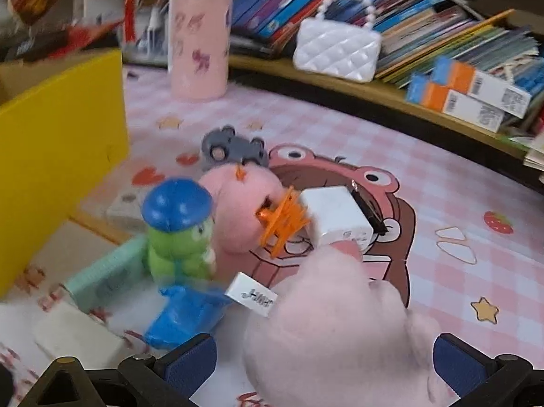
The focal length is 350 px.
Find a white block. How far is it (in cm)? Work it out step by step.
Position in the image: (333, 211)
Edges: (307, 226), (364, 214)
Span in the image = sqrt((364 - 307)^2 + (226 - 214)^2) = 58 px
Actual span ≈ 4.3 cm
Distance from the camera = focal length * actual span / span in the image = 350 * 4.3 / 58 = 25.9 cm
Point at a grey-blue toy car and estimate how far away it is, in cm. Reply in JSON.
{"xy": [221, 146], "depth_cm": 26.7}
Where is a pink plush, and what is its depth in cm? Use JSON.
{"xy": [339, 355], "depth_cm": 13.1}
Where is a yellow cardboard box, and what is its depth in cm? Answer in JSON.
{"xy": [42, 129], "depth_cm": 18.9}
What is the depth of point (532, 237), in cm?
33.7
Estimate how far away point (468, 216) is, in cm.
34.0
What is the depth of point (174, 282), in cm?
19.3
